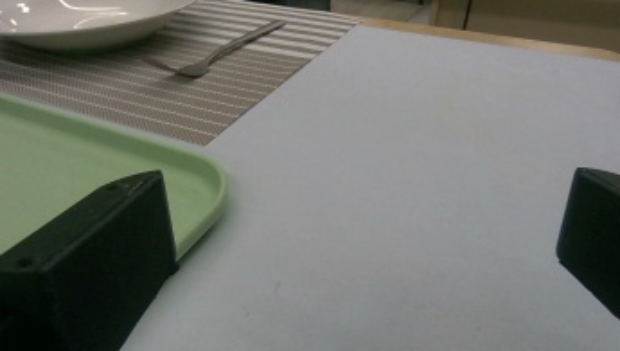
Input: Say which is more distant from the camera: pixel x=279, y=197 or pixel x=518, y=249.
1: pixel x=518, y=249
2: pixel x=279, y=197
Output: 2: pixel x=279, y=197
Input: Distance from camera: which is greater, pixel x=507, y=33 or pixel x=338, y=344?
1: pixel x=338, y=344
2: pixel x=507, y=33
Output: 2: pixel x=507, y=33
Input: Estimate depth: pixel x=394, y=65.
1: 4.2 cm
2: 8.5 cm
3: 17.0 cm
4: 34.0 cm
Output: 4: 34.0 cm
Input: Distance of pixel x=227, y=256 from the lens?
1: 54.0 cm
2: 30.8 cm
3: 17.5 cm
4: 94.8 cm
Output: 3: 17.5 cm
Input: Estimate the distance from the camera to pixel x=218, y=166.
1: 20.0 cm
2: 45.6 cm
3: 68.8 cm
4: 30.2 cm
Output: 1: 20.0 cm
Input: Next, the distance between pixel x=394, y=65 and pixel x=338, y=344.
1: 39.7 cm
2: 90.2 cm
3: 26.3 cm
4: 59.8 cm
Output: 3: 26.3 cm
Input: Distance from pixel x=218, y=166 to pixel x=507, y=33?
1: 259.5 cm
2: 142.8 cm
Output: 2: 142.8 cm
